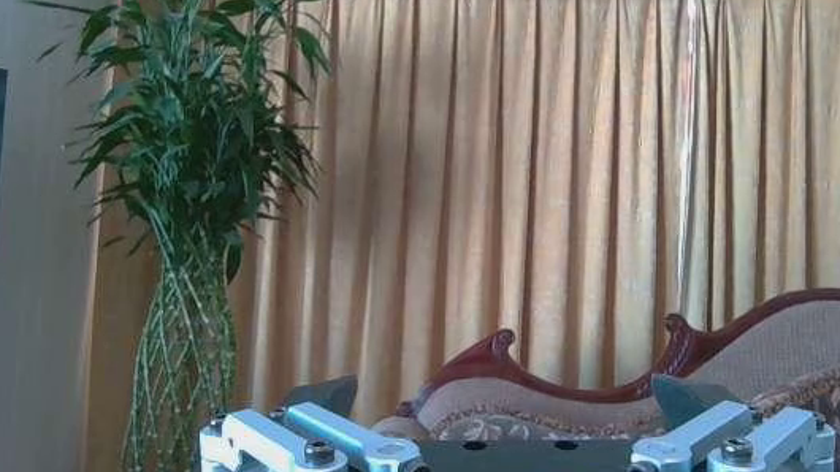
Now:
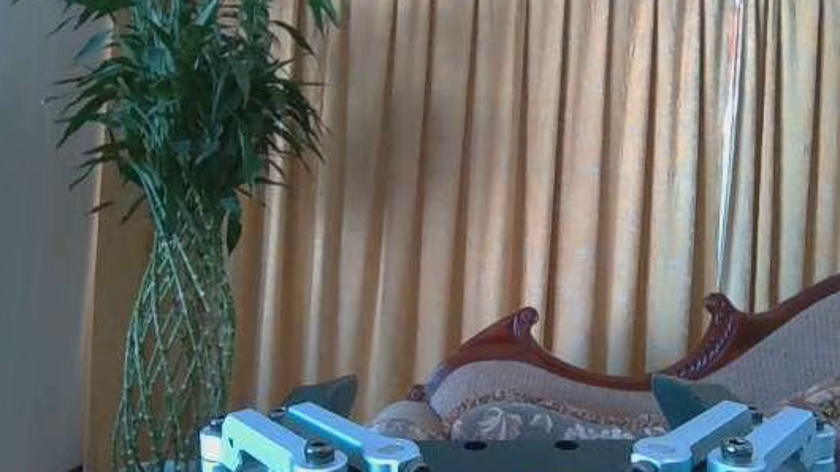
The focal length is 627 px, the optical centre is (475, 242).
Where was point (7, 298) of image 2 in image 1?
[14, 327]
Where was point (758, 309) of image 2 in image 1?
[715, 327]
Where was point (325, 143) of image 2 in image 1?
[317, 180]
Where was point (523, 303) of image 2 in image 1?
[501, 325]
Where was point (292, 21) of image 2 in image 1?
[285, 69]
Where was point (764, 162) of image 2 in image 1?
[717, 194]
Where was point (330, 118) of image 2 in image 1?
[320, 157]
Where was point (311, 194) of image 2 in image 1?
[302, 226]
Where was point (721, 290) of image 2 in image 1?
[681, 310]
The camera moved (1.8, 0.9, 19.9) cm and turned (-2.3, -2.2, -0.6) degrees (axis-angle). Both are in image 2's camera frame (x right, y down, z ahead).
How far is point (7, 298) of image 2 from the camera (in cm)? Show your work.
Same point in image 1: (14, 327)
Lens distortion: small
Without the rotation = (14, 327) rotated by (2.3, 2.2, 0.6) degrees = (51, 295)
Shift in x = 51 − 7 = 44 px
Pixels from centre = 51 − 475 = -424 px
Depth = (focal length × move right − pixels from centre × move ahead) / shift = (627 × 1.8 − (-424) × 19.9) / 44 = (1128.6 − (-8437.6)) / 44 = 9566.2 / 44 = 217.4 cm
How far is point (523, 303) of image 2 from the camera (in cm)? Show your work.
Same point in image 1: (501, 325)
Lens distortion: small
Without the rotation = (501, 325) rotated by (2.3, 2.2, 0.6) degrees = (524, 300)
Shift in y = 300 − 303 = -3 px, too small to triangulate
Estimated depth ≈ 244.3 cm
